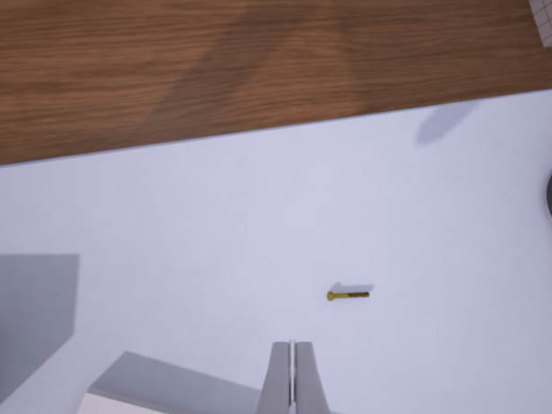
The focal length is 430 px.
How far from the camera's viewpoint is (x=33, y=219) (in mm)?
212

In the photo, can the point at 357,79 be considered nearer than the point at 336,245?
No

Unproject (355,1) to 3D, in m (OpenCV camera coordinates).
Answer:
(0.250, -0.644, 1.307)

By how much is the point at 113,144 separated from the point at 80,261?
89.9cm

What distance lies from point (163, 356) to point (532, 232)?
256 millimetres

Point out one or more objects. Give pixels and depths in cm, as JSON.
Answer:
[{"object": "bolt", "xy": [346, 295], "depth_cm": 24.5}]

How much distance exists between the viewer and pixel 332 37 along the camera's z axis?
1.262 metres

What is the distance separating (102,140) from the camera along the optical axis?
3.407 feet

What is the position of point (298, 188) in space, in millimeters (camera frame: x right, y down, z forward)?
(14, -11, 252)

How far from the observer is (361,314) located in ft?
0.819

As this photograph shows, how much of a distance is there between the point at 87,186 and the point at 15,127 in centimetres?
93.3

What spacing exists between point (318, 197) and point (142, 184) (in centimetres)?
10.0

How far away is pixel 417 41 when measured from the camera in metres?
1.349

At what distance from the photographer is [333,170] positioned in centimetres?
26.0

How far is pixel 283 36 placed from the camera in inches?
47.93

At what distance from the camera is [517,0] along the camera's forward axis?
150.5 cm

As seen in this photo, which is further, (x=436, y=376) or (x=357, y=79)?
(x=357, y=79)

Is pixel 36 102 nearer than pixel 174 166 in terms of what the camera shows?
No
